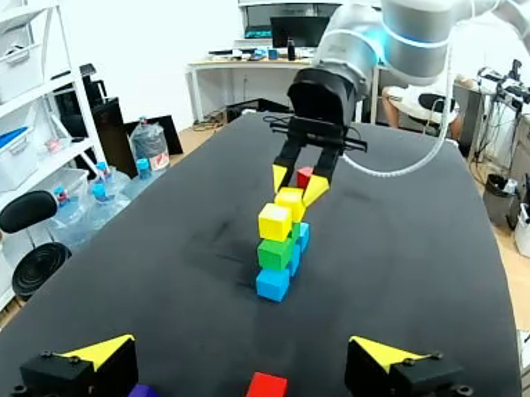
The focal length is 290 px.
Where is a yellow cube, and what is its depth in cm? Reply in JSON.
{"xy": [274, 220], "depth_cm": 32.0}
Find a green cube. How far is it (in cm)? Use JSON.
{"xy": [274, 255], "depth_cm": 32.4}
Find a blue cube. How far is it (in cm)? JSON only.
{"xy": [271, 284], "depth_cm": 32.6}
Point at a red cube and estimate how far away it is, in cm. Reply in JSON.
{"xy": [265, 394], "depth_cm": 22.8}
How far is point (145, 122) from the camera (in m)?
2.10
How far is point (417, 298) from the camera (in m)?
0.32
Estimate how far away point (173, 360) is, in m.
0.29
